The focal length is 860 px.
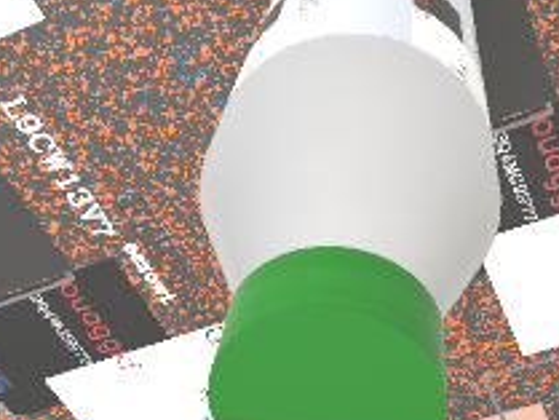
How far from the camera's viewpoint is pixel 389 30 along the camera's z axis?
14.7 cm

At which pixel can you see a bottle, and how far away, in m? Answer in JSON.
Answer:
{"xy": [349, 204], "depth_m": 0.118}

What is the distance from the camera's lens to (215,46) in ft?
0.812

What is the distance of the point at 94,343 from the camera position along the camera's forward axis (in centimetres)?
31.3

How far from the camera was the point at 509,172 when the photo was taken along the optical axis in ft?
0.837

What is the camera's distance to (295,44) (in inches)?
5.81

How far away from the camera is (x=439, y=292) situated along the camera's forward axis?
121 millimetres

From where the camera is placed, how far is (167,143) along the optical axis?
10.47 inches
